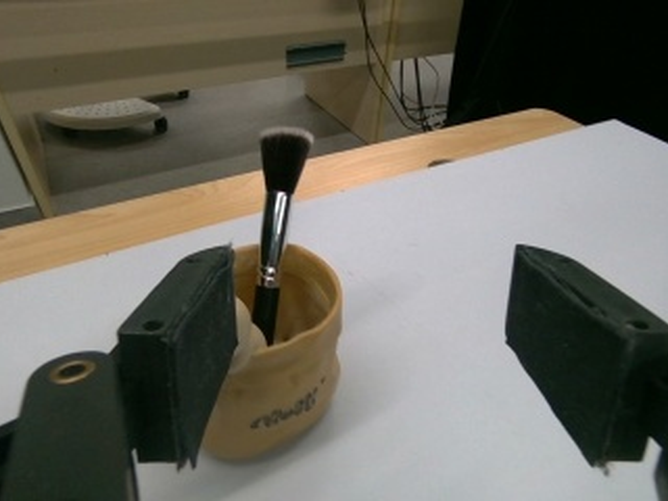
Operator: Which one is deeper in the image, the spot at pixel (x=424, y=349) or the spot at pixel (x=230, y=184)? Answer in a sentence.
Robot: The spot at pixel (x=230, y=184) is further away.
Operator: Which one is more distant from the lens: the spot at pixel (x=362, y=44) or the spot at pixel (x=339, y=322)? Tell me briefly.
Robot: Looks like the spot at pixel (x=362, y=44).
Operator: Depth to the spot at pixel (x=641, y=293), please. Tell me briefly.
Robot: Roughly 32.9 cm from the viewpoint.
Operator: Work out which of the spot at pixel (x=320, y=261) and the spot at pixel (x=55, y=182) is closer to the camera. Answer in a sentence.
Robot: The spot at pixel (x=320, y=261) is nearer.
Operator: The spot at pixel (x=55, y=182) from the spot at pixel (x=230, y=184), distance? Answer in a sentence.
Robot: My estimate is 133.8 cm.
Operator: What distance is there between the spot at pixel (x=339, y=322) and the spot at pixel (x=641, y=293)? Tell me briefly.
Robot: Best guess: 25.3 cm.
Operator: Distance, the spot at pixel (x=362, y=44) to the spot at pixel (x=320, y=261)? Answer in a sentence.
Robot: That's roughly 151.6 cm.
